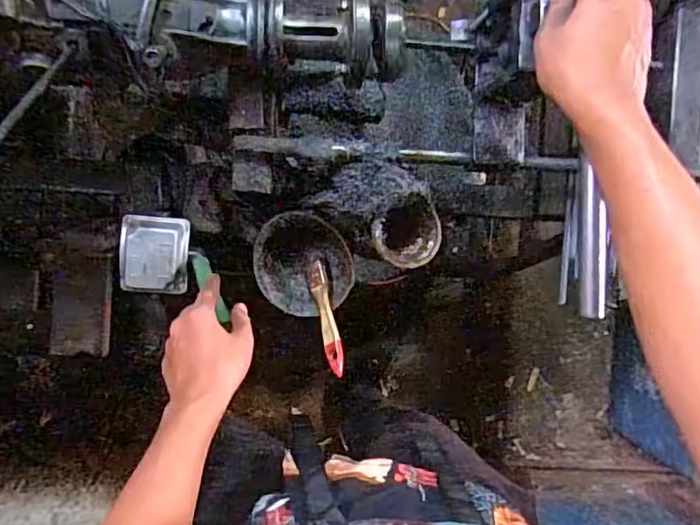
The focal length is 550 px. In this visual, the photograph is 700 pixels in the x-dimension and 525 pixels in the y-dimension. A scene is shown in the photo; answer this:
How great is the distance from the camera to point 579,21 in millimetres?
373

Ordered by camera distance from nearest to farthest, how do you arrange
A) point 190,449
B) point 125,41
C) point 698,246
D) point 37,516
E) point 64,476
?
point 698,246, point 190,449, point 125,41, point 37,516, point 64,476

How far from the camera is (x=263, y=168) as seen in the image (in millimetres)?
577

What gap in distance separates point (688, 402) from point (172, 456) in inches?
13.62

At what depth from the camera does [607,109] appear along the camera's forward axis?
0.350 m

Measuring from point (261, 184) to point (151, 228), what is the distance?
0.434 ft

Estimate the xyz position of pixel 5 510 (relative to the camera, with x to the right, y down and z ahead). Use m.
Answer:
(-0.642, 0.463, 1.024)

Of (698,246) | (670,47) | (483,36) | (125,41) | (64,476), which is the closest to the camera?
(698,246)

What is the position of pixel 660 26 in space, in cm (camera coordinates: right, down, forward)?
(36.8, -28.0, 65.2)

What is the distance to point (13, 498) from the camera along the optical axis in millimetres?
1077

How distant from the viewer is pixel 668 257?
0.302 metres

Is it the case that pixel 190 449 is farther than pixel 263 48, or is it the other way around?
pixel 263 48

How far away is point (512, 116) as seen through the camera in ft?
1.876

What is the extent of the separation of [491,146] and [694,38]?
0.278 meters

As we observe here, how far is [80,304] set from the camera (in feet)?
3.473

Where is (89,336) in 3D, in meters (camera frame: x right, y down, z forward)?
(-0.502, 0.142, 1.058)

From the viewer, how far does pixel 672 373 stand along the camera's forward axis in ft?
0.964

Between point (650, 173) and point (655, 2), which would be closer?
point (650, 173)

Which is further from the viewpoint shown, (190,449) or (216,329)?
(216,329)

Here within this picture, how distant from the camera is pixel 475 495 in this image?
48.2cm

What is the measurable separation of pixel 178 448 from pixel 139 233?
26.3 cm

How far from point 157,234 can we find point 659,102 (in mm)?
591

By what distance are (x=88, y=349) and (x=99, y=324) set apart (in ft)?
0.166
